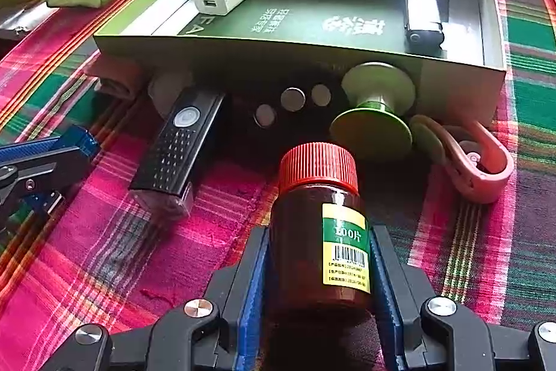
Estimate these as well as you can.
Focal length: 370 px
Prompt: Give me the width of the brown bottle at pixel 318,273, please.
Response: Somewhere near 1.2 inches.

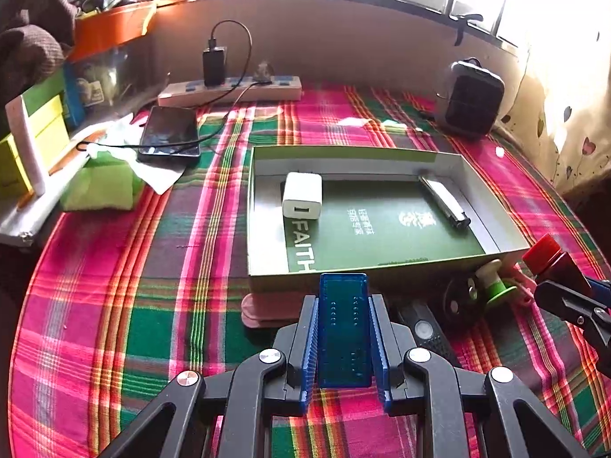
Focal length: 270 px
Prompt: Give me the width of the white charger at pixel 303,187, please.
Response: Somewhere near 1.3 inches.

